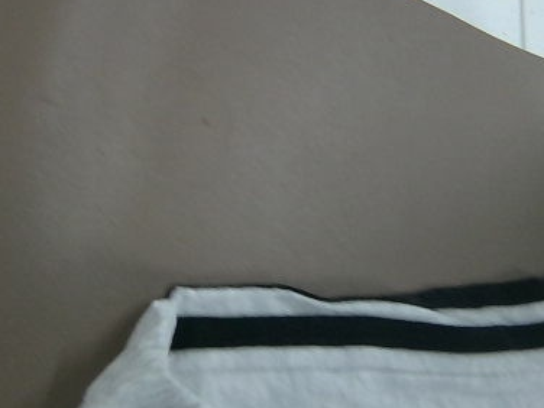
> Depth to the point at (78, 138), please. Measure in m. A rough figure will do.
0.23 m.
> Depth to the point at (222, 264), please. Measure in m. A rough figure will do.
0.24 m.
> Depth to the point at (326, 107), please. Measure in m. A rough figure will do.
0.29 m.
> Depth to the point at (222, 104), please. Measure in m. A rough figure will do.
0.27 m.
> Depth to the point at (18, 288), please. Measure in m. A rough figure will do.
0.21 m.
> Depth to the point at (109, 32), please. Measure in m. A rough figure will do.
0.25 m.
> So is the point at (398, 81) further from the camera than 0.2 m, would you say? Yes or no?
Yes.
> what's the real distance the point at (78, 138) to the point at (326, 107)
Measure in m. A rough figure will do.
0.11 m.
